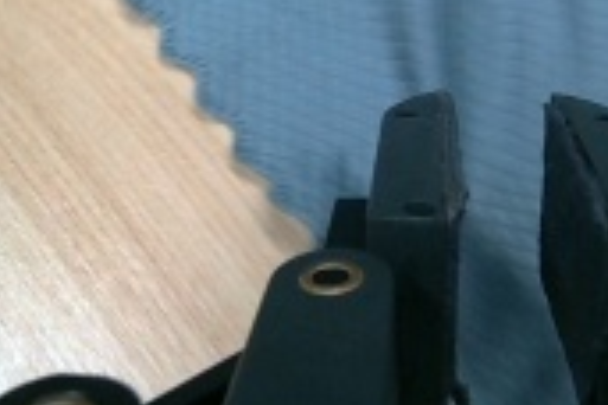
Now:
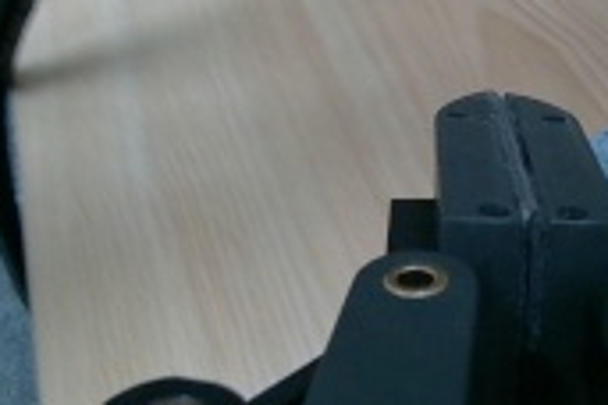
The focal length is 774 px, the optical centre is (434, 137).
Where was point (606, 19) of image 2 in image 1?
out of view
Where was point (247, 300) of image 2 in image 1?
out of view
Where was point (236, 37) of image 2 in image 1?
out of view
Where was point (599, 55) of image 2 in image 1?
out of view
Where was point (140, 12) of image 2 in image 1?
out of view
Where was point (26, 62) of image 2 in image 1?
out of view
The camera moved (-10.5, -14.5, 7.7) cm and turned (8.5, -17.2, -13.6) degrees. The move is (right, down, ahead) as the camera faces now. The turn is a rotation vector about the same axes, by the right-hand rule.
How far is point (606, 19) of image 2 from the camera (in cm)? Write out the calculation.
Same point in image 1: out of view, so can't triangulate
Depth by eye ≈ 21.9 cm
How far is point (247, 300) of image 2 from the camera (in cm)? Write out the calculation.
Same point in image 1: out of view, so can't triangulate
Depth by eye ≈ 18.0 cm
